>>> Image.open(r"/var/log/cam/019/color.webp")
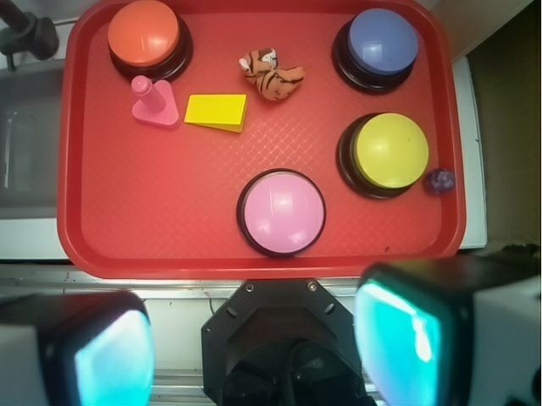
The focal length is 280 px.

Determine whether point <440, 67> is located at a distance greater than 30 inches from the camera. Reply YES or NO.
NO
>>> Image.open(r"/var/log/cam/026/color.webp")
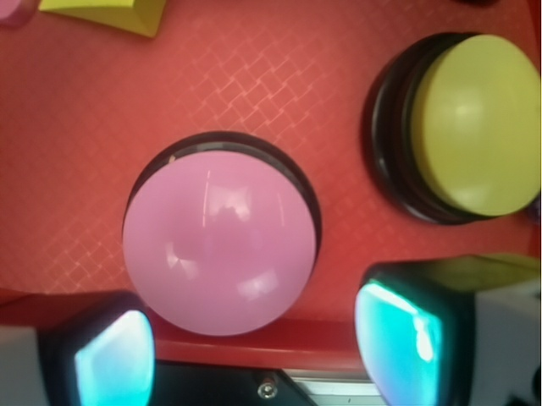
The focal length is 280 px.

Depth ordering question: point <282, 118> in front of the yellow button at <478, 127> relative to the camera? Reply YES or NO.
NO
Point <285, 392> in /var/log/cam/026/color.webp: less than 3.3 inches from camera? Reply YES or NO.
NO
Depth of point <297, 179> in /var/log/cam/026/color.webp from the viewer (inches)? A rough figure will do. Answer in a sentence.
From where the picture was taken, point <297, 179> in /var/log/cam/026/color.webp is about 4 inches away.
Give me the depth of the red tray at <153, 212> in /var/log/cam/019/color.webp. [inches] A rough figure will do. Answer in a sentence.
Relative to the camera, the red tray at <153, 212> in /var/log/cam/019/color.webp sits at a depth of 11 inches.
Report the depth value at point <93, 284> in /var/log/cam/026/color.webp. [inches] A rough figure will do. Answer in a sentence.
The range from the camera to point <93, 284> in /var/log/cam/026/color.webp is 5 inches.
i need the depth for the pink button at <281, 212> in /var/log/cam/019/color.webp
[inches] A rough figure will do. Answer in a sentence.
The camera sees the pink button at <281, 212> in /var/log/cam/019/color.webp at a depth of 10 inches.
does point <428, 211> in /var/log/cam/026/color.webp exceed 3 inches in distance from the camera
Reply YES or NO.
YES
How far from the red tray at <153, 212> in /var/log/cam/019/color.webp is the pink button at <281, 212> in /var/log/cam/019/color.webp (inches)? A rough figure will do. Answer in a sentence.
The segment joining the pink button at <281, 212> in /var/log/cam/019/color.webp and the red tray at <153, 212> in /var/log/cam/019/color.webp has a length of 5 inches.
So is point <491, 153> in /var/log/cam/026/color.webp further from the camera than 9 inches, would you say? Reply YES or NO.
NO
